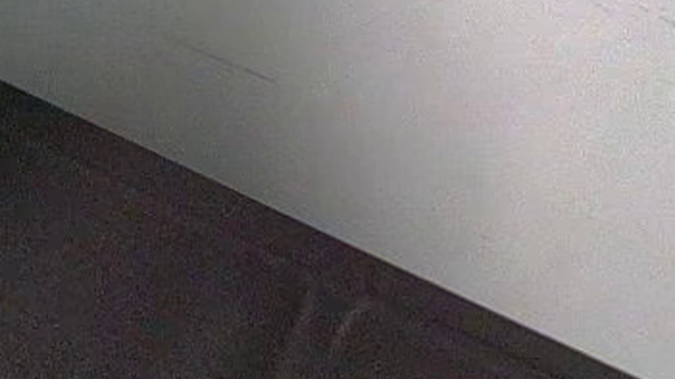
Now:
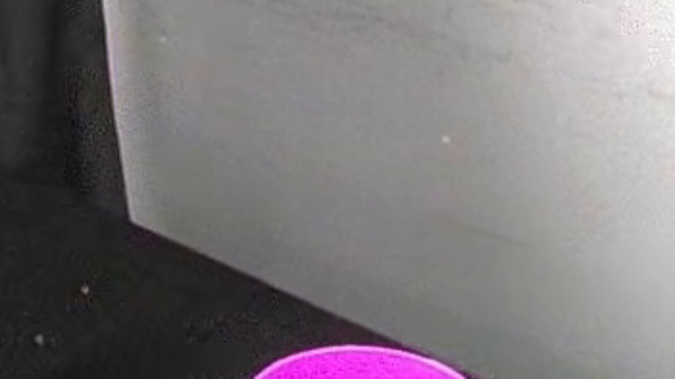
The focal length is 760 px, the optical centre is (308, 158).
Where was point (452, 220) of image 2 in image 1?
[192, 46]
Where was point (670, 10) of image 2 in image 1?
out of view
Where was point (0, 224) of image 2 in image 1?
out of view
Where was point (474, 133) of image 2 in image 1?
out of view
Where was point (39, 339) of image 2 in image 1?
out of view
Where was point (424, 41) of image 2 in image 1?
out of view
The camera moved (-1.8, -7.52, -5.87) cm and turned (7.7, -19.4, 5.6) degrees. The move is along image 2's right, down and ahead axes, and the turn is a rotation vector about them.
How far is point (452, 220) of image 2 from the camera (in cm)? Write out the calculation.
In image 1: (192, 46)
Lens distortion: small
With the camera's turn undone = (192, 46) rotated by (-7.7, 19.4, -5.6) degrees = (446, 149)
Disparity in y = 149 - 220 = -71 px
Pixels from centre = 149 - 158 = -9 px
Depth = (focal length * move down - pixels from centre * move ahead) / disparity = (760 * (-7.52) - (-9) * (-5.87)) / (-71) = (-5715.2 - 52.83) / (-71) = -5768.03 / (-71) = 81.2 cm
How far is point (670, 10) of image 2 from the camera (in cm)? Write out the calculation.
In image 1: out of view, so can't triangulate
Depth: about 63.1 cm
